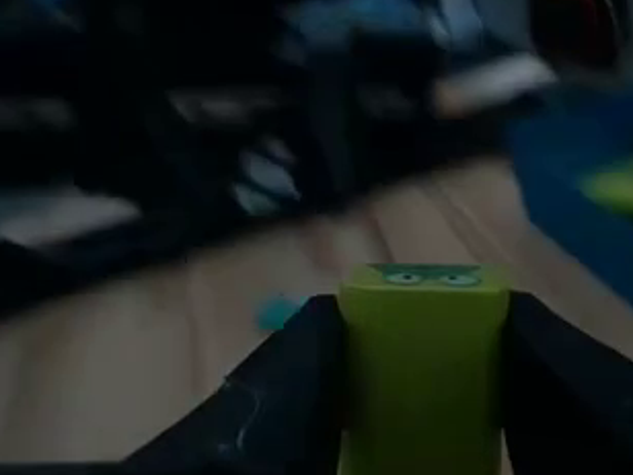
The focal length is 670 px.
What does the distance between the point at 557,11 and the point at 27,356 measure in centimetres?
278.1

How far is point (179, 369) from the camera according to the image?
457mm

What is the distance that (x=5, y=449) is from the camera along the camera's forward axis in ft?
1.43

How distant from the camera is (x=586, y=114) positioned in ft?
1.61

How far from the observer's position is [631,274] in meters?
0.38

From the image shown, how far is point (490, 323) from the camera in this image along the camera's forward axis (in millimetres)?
89

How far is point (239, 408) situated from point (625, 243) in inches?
14.12

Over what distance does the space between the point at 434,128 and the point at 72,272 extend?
0.35 metres

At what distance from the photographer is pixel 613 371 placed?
7.4 cm

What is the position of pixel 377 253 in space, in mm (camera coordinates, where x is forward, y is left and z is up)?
(512, -48, -12)

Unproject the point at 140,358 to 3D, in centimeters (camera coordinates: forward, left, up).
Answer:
(47.8, 12.2, -8.5)

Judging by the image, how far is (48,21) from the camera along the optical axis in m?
0.22

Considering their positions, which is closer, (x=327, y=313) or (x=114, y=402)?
(x=327, y=313)

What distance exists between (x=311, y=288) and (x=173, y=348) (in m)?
0.11

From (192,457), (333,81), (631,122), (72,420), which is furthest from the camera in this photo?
(631,122)

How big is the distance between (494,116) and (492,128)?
0.03 meters

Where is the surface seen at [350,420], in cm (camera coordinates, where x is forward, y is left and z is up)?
(9.2, -0.5, -2.5)

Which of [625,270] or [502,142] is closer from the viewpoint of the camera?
[625,270]

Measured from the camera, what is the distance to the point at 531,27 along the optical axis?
2.94 meters

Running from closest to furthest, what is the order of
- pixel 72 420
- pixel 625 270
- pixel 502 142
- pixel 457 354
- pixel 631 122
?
pixel 457 354, pixel 625 270, pixel 72 420, pixel 631 122, pixel 502 142

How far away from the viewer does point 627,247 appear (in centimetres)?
37.3

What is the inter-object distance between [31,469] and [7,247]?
56.2 centimetres
